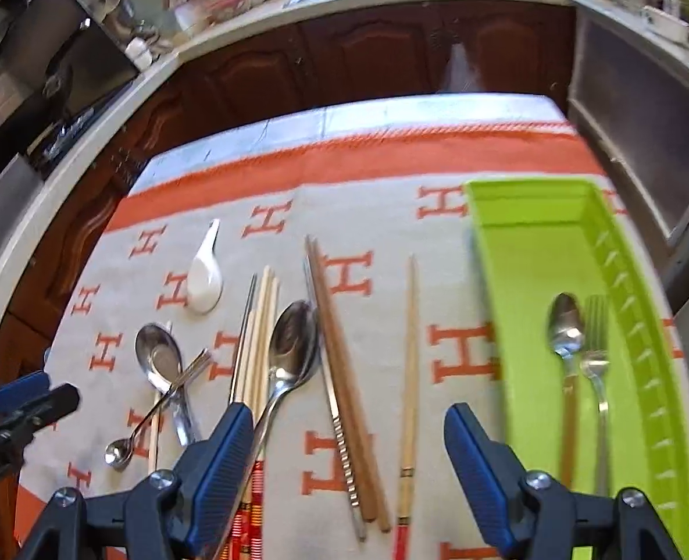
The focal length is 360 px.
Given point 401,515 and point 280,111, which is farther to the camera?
point 280,111

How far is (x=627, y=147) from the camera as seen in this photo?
56.3 centimetres

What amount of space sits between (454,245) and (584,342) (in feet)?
0.429

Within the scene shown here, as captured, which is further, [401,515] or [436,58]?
[436,58]

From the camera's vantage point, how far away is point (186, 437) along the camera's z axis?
235mm

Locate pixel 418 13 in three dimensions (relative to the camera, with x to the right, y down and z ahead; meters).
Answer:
(0.182, -0.688, 0.708)

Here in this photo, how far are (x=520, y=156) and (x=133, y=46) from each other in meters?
1.030

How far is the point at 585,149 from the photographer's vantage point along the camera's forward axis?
0.328 metres

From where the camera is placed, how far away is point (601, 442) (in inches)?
6.52

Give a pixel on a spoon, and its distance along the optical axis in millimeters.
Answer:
(566, 334), 204 millimeters

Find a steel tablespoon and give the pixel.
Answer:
[292,348]

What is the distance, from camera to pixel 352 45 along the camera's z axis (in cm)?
79.9

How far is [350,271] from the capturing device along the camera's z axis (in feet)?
0.962

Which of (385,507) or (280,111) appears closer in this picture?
(385,507)

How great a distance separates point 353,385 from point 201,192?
1.088 ft

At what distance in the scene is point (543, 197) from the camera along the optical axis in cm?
25.8

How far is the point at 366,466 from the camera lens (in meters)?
0.197

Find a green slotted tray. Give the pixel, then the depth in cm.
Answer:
[534, 241], 26.8 cm

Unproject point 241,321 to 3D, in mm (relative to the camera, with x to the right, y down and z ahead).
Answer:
(-87, 34, 291)

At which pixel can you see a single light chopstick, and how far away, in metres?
[409,380], 0.228 metres

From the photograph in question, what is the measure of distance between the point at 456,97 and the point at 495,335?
0.368 m

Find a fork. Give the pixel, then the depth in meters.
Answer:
[596,345], 0.200 meters
